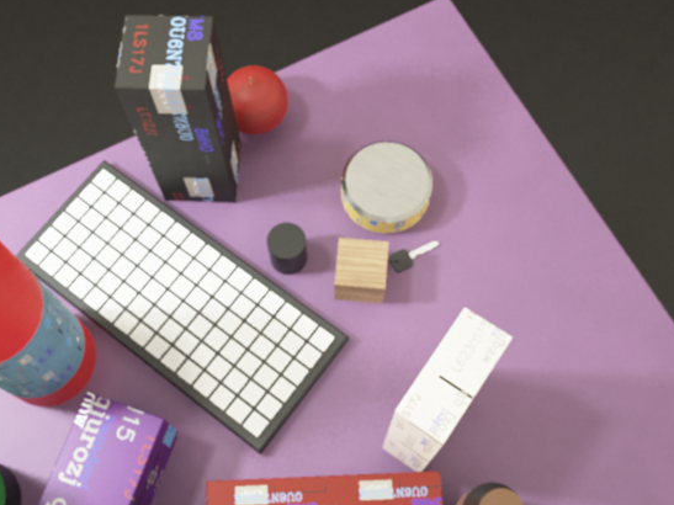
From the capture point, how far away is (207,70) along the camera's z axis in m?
0.646

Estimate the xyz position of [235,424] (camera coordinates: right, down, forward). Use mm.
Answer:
(-88, 150, 744)

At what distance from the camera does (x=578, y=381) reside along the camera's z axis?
773 mm

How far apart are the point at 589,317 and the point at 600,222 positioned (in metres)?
0.095

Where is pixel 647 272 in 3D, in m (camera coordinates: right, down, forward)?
(0.584, 0.038, 1.657)

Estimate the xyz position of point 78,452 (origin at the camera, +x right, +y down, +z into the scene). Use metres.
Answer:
(-0.208, 0.161, 0.677)

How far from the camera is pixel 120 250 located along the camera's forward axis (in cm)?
79.8

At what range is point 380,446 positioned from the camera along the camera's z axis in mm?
752

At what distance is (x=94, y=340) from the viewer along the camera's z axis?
2.574 feet

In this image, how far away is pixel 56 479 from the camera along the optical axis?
2.197 ft

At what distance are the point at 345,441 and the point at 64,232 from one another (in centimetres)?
32.9

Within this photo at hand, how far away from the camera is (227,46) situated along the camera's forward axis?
183.9cm

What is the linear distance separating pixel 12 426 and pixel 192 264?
21.8 centimetres

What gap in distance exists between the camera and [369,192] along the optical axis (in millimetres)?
800

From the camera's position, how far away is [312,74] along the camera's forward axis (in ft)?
2.907
